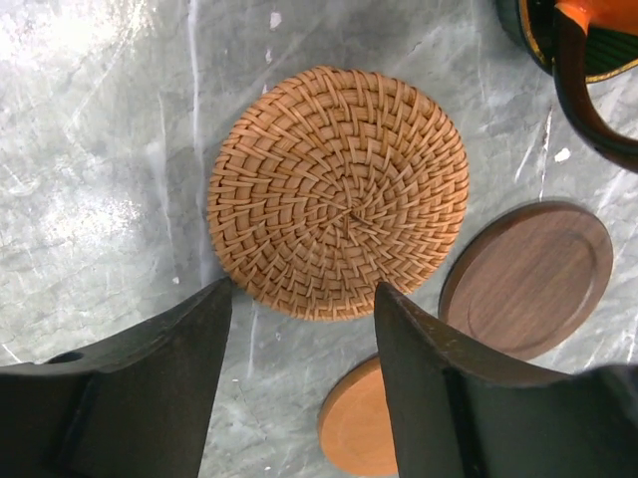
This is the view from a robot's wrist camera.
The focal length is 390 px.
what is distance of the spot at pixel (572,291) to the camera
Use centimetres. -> 19.2 cm from the camera.
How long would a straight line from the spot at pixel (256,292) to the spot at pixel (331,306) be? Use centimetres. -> Straight line: 3.1 cm.
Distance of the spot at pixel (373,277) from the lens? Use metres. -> Around 0.156 m.
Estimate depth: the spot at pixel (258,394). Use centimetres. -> The spot at pixel (258,394) sits about 18.2 cm away.
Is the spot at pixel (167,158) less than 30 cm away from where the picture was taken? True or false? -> true
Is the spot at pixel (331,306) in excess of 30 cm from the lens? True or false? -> false
